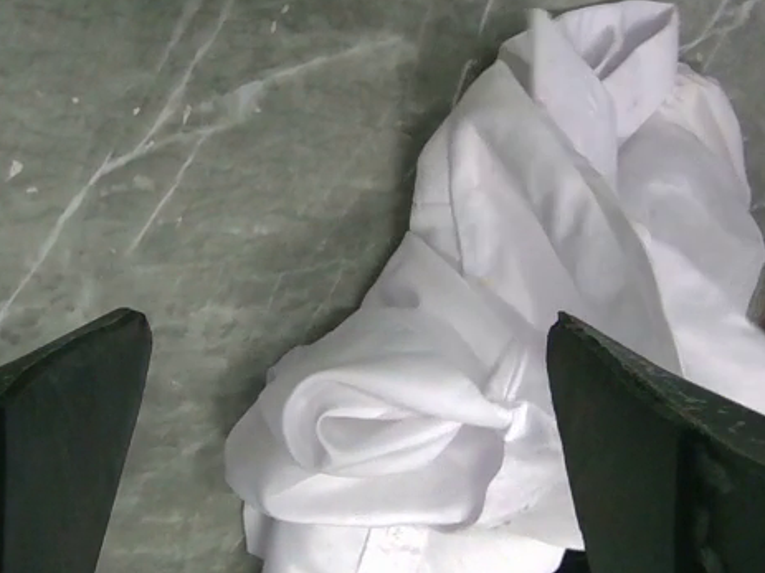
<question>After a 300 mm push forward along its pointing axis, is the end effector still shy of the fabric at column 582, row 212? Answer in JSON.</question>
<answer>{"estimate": false}</answer>
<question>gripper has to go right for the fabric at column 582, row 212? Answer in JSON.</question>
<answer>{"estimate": true}</answer>
